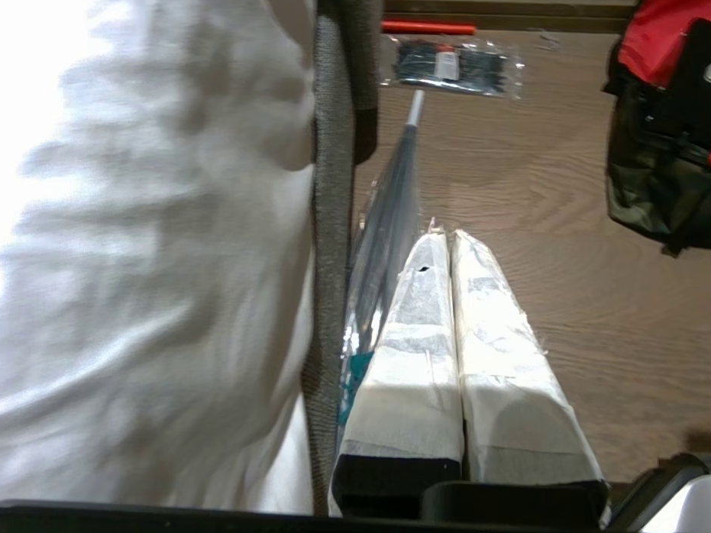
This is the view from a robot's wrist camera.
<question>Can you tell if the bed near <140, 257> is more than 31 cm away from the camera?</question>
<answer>Nope.</answer>
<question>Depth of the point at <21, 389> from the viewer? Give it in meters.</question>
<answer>That's 0.136 m.</answer>
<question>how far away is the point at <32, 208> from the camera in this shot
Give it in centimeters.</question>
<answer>Around 14.3 cm.</answer>
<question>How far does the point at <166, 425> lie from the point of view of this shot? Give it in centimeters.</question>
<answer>About 18.0 cm from the camera.</answer>
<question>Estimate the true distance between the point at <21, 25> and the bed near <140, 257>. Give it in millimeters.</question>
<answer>Somewhere around 73 mm.</answer>
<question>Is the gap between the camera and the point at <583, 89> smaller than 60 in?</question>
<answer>Yep.</answer>
